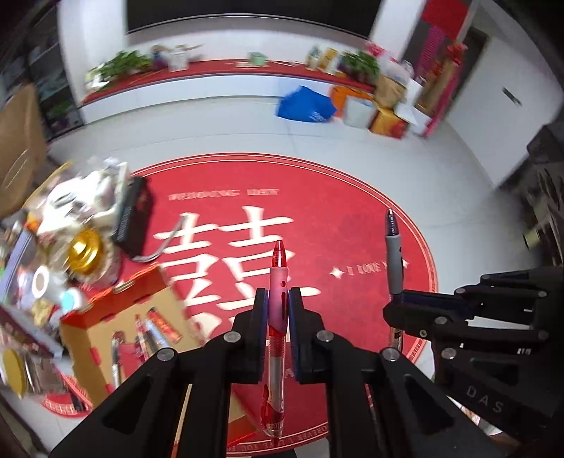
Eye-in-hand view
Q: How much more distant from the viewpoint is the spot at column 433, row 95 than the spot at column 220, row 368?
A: 117.3 cm
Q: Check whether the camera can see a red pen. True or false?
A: True
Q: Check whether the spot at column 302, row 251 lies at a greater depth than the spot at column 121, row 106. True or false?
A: False
